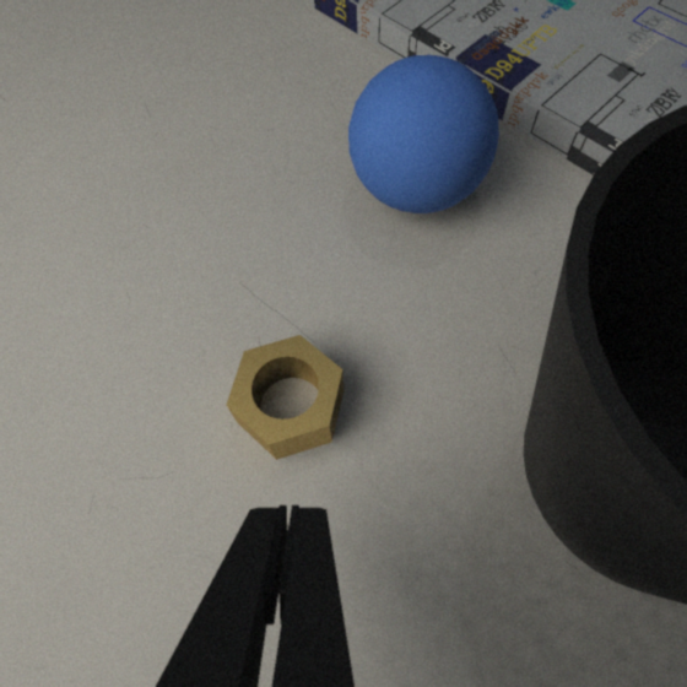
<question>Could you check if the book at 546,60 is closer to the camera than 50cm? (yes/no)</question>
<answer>Yes.</answer>
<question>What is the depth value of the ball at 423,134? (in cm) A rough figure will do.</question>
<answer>~14cm.</answer>
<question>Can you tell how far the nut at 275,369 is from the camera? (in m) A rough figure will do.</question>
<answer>~0.15m.</answer>
